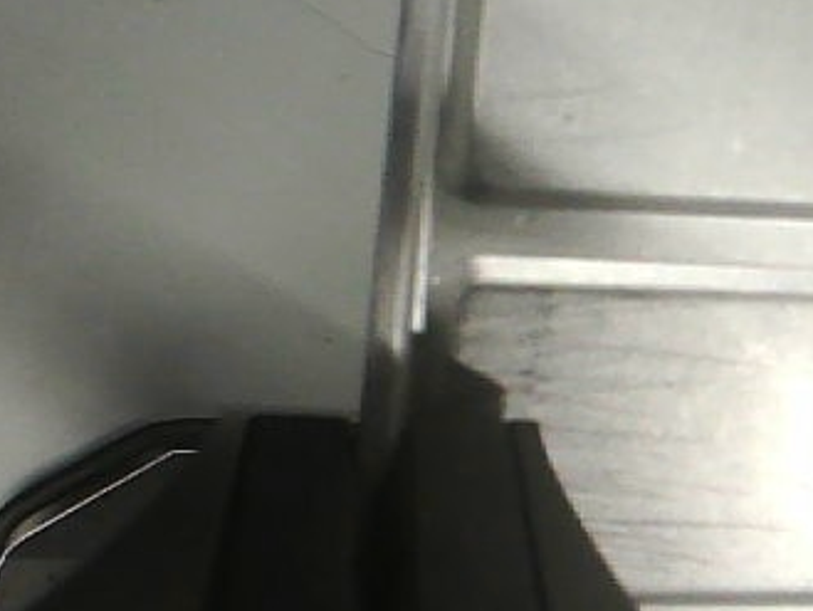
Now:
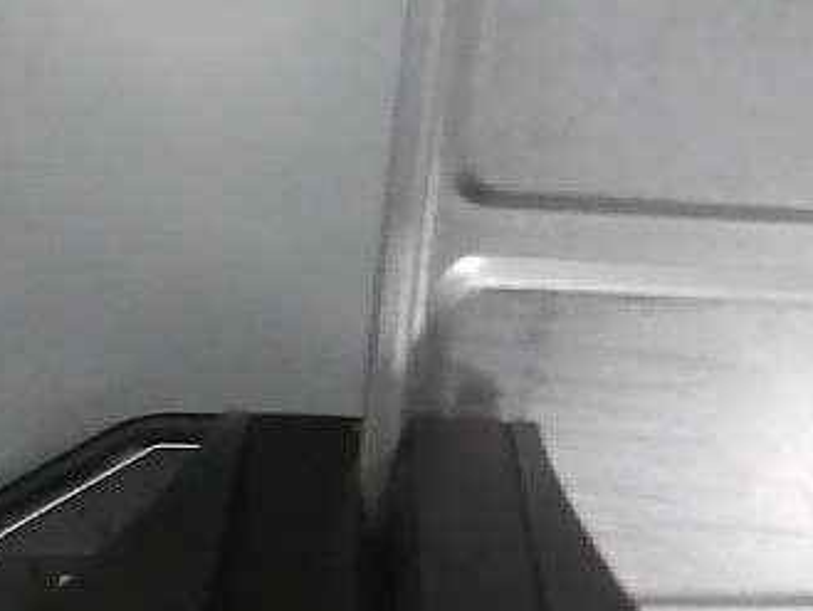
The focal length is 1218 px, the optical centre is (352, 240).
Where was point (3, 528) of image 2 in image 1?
[23, 532]
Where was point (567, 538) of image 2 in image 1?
on the gripper
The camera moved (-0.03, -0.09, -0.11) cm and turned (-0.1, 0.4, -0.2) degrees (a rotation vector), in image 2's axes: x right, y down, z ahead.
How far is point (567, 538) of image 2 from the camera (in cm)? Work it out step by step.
In image 1: it moves with the camera, so can't triangulate
Depth ≈ 10.0 cm
